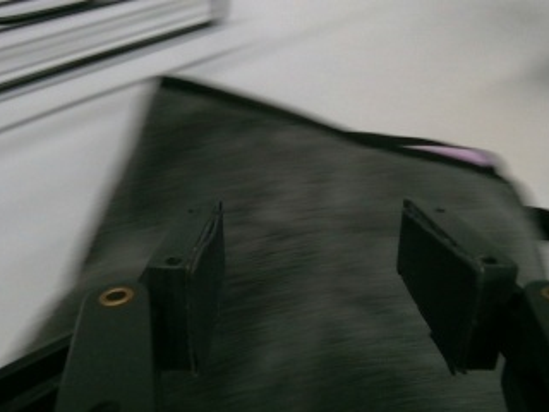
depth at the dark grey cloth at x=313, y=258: 6.5 inches
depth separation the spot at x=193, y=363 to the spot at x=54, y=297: 3.1 inches
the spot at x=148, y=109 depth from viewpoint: 8.0 inches
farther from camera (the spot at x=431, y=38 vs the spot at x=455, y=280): the spot at x=431, y=38
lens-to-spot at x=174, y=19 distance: 9.6 inches
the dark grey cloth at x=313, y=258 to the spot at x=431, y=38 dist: 8.3 inches
